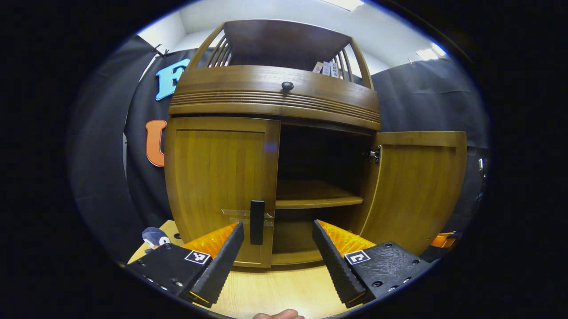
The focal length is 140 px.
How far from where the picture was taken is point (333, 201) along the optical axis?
320 millimetres

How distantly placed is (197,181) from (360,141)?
44.3cm

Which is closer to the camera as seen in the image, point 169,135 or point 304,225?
point 169,135

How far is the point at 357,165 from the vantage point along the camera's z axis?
383mm

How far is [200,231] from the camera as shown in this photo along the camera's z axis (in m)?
0.284

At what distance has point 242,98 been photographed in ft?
0.857

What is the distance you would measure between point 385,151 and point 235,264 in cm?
55.8

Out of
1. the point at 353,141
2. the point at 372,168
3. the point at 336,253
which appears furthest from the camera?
the point at 353,141

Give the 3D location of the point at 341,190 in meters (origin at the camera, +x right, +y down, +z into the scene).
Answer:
(0.186, 0.106, 0.408)

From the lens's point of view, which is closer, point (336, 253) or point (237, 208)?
point (336, 253)

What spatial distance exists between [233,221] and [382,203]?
1.207 ft

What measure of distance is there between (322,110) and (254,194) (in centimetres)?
25.7

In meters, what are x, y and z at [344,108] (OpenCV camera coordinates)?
(0.146, -0.139, 0.293)

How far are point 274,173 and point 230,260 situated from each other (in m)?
0.225

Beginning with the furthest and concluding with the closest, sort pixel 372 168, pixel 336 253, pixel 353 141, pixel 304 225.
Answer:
pixel 304 225
pixel 353 141
pixel 372 168
pixel 336 253

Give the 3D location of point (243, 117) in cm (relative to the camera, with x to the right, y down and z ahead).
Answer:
(-8.0, -10.1, 27.6)

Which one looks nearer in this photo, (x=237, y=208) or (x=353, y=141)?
(x=237, y=208)

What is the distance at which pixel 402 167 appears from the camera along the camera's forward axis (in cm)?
23.0

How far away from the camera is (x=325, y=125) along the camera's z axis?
0.298 meters

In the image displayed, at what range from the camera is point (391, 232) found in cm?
22.3

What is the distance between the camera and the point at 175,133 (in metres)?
0.244

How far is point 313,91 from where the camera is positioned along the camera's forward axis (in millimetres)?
284

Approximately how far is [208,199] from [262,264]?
0.979 feet
